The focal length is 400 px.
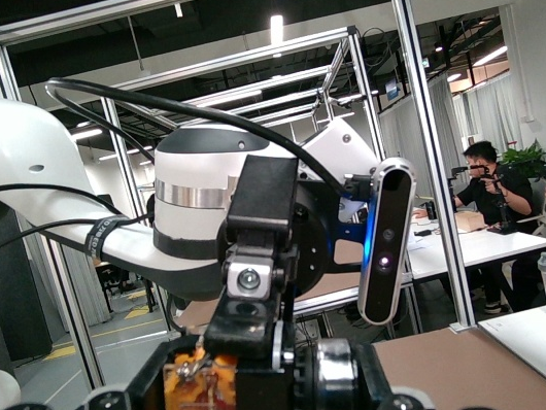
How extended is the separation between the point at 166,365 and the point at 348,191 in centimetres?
13.7

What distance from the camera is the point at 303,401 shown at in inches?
4.91

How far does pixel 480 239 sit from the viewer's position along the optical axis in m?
2.168

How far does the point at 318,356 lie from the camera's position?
0.130m

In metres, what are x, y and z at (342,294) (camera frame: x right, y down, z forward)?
(0.328, 0.420, 1.851)

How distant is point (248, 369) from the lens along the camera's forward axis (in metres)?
0.123

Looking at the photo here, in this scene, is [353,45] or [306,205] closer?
[306,205]

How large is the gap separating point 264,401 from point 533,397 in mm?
939

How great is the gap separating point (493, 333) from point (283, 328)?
1193 mm

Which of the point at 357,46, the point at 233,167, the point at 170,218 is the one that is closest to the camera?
the point at 233,167

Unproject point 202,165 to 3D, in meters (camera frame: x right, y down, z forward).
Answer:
(-0.048, -0.027, 0.275)

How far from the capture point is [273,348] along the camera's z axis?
12.7 centimetres

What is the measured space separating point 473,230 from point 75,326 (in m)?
2.182

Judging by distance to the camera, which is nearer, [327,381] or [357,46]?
[327,381]

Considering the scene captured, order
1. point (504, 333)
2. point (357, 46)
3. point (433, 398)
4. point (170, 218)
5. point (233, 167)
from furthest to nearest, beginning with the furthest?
point (357, 46) > point (504, 333) > point (433, 398) > point (170, 218) > point (233, 167)

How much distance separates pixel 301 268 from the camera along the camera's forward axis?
248 mm

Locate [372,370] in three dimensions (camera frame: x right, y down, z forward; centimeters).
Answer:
(3.4, 5.6, 13.1)

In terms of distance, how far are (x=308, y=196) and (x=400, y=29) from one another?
1.085 m

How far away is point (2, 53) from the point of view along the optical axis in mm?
1196

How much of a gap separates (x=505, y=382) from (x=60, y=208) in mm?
968

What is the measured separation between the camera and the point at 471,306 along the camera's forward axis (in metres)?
1.168

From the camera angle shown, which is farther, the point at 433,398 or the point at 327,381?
the point at 433,398

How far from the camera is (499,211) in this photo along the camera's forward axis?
89.18 inches
